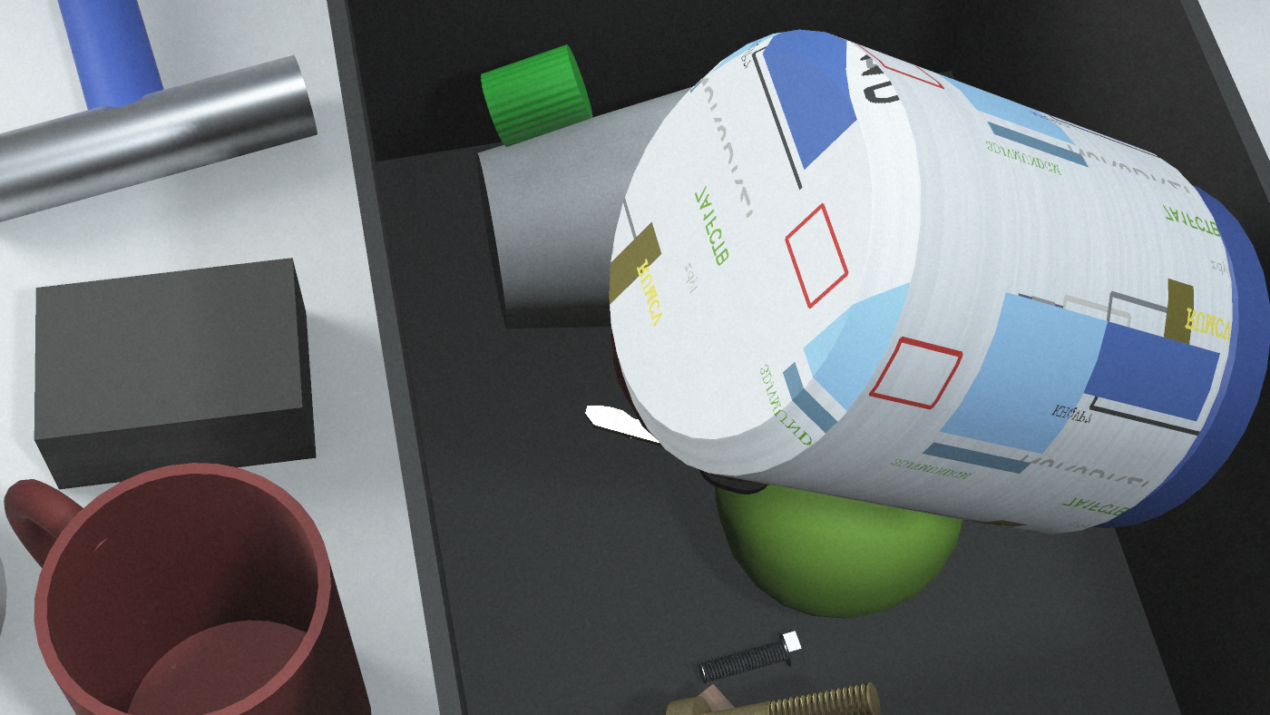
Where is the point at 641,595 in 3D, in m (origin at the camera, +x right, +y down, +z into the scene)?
(0.002, 0.067, 0.593)

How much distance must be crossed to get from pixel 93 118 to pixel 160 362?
97 mm

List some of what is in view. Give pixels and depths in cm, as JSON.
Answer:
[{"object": "cap", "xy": [536, 95], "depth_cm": 58.8}, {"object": "bolt", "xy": [756, 658], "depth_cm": 57.5}]

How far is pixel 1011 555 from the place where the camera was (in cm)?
59.9

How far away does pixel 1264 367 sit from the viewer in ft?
1.42

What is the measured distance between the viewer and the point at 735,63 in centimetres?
40.3

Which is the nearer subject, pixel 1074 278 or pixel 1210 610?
pixel 1074 278

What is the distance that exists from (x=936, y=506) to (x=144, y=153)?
332mm

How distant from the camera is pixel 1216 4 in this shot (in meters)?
0.71

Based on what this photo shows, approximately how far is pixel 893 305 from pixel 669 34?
0.30 metres

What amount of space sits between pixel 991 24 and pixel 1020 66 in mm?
26

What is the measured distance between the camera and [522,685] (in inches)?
22.77

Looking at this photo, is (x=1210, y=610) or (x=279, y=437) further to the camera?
(x=279, y=437)

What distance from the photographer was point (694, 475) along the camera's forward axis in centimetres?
61.3

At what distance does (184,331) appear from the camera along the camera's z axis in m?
0.61

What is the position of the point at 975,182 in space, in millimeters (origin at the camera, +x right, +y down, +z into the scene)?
(61, -31, 377)

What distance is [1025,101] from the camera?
24.37 inches

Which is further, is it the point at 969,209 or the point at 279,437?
the point at 279,437
